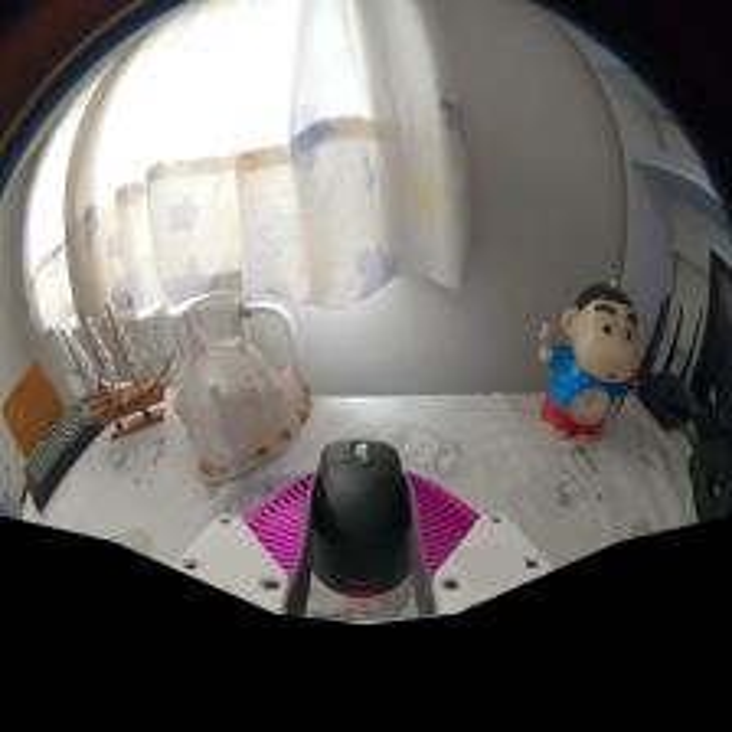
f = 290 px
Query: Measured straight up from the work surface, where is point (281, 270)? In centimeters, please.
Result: 17 cm
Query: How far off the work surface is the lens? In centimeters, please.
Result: 28 cm
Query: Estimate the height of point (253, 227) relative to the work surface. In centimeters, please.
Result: 26 cm
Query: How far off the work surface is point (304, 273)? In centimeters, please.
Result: 16 cm
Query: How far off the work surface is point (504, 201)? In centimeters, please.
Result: 31 cm
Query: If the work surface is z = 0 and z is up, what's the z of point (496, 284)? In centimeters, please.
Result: 11 cm
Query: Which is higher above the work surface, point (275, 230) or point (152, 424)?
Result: point (275, 230)
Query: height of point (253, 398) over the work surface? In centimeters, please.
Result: 9 cm
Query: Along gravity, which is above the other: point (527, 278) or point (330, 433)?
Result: point (527, 278)
